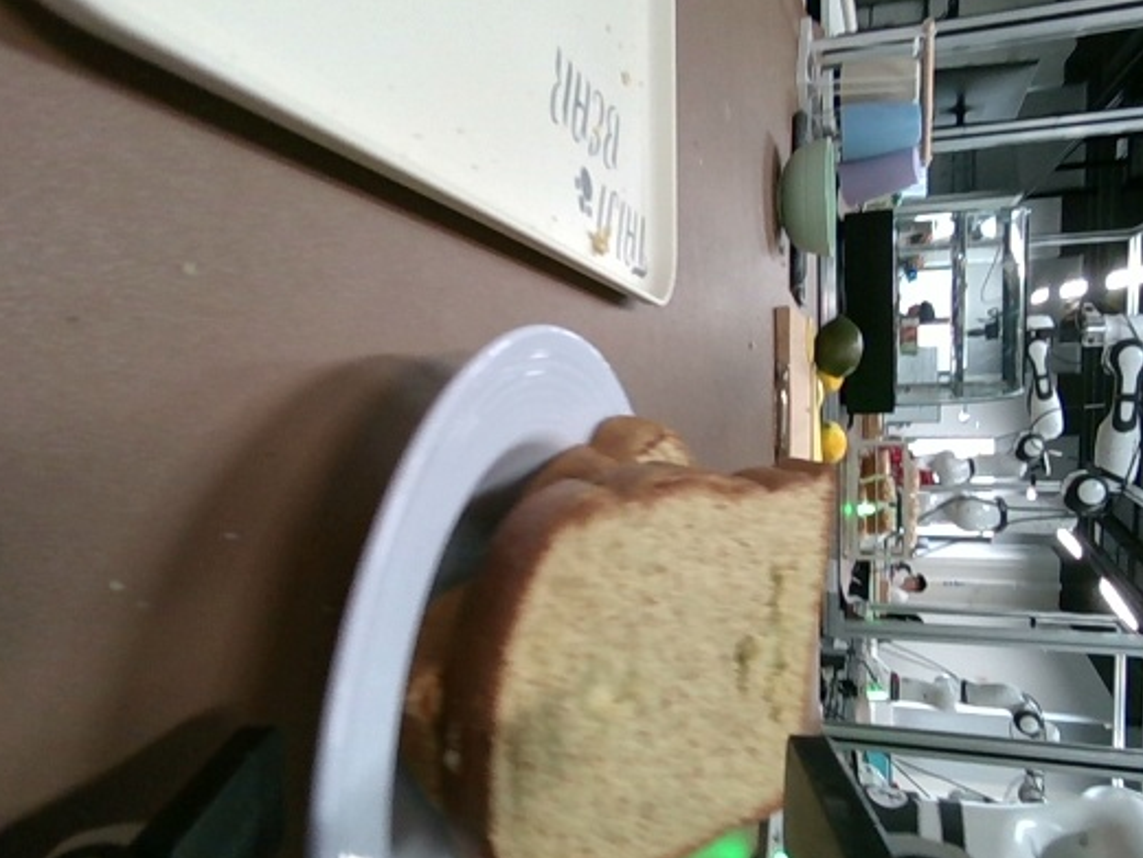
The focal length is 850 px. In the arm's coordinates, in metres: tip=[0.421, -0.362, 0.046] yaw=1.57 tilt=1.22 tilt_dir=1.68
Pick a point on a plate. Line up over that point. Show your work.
Plate: pixel (448, 503)
Spot straight below the gripper: (300, 752)
Offset right in the image ≈ 0.008 m
Offset up in the image ≈ 0.054 m
Image right, in the arm's axes = (cos(yaw), sin(yaw)) = (cos(1.57), sin(1.57)) = (0.001, 1.000)
Image up, in the arm's axes = (-sin(yaw), cos(yaw)) = (-1.000, 0.001)
Move = offset right * image right + offset up * image up = 0.008 * (0.001, 1.000) + 0.054 * (-1.000, 0.001) = (-0.054, 0.008) m
New position = tip + move = (0.421, -0.362) + (-0.054, 0.008) = (0.367, -0.354) m
Distance to move = sqrt((-0.054)^2 + 0.008^2) = 0.055 m
Lined up to begin with (within 0.02 m)? 0.055 >= 0.02, so no
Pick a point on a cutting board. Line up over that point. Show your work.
Cutting board: pixel (488, 64)
Spot straight below the gripper: (300, 752)
Offset right in the image ≈ 0.086 m
Offset up in the image ≈ 0.187 m
Image right, in the arm's axes = (cos(yaw), sin(yaw)) = (cos(1.57), sin(1.57)) = (0.001, 1.000)
Image up, in the arm's axes = (-sin(yaw), cos(yaw)) = (-1.000, 0.001)
Move = offset right * image right + offset up * image up = 0.086 * (0.001, 1.000) + 0.187 * (-1.000, 0.001) = (-0.187, 0.086) m
New position = tip + move = (0.421, -0.362) + (-0.187, 0.086) = (0.234, -0.276) m
Distance to move = sqrt((-0.187)^2 + 0.086^2) = 0.206 m
Lined up to begin with (within 0.02 m)? 0.206 >= 0.02, so no
